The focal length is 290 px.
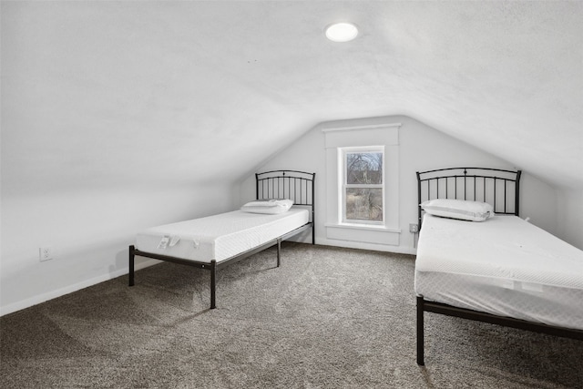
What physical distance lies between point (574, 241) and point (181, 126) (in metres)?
3.89

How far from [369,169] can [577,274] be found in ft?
9.93

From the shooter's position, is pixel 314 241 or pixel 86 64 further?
pixel 314 241

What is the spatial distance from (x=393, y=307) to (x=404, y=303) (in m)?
0.12

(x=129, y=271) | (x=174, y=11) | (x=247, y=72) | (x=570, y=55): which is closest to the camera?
(x=570, y=55)

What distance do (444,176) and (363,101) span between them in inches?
59.1

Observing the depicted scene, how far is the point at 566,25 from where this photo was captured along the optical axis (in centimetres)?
94

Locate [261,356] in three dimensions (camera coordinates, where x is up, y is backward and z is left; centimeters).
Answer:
(-97, -175, 18)

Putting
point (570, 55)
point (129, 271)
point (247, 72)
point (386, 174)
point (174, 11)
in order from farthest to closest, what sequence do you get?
point (386, 174) > point (129, 271) > point (247, 72) > point (174, 11) > point (570, 55)

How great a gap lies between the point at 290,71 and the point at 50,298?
2.85 metres

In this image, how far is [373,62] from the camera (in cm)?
207

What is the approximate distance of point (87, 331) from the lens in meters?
2.03

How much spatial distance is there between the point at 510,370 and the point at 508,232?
1.18 metres

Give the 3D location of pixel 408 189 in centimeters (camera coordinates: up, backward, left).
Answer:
(7, -395, -158)

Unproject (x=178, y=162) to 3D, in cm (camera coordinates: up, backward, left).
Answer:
(35, -323, 125)

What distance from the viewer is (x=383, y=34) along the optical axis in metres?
1.59

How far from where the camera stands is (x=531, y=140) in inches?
84.4

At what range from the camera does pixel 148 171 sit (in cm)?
308

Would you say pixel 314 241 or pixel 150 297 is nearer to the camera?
pixel 150 297

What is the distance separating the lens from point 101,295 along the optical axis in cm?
264

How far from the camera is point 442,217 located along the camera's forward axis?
10.6 ft

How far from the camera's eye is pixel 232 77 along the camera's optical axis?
2.27 meters
